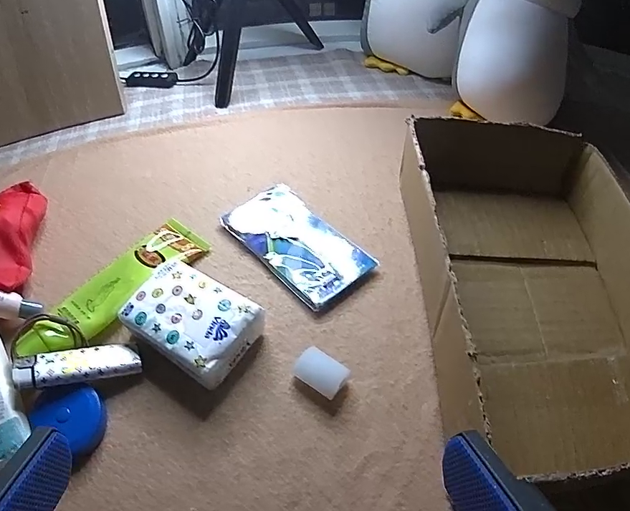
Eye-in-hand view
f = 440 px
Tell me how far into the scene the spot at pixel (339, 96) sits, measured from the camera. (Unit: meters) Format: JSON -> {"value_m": 0.478}
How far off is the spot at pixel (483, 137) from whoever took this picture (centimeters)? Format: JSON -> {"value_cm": 34.7}
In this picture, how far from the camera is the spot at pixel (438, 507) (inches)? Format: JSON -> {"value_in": 8.1}
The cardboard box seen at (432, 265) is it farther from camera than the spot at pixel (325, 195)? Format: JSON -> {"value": false}
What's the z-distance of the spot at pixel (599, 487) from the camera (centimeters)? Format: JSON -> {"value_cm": 20.7}
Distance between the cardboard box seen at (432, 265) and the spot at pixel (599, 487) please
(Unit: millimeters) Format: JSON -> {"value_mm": 185}
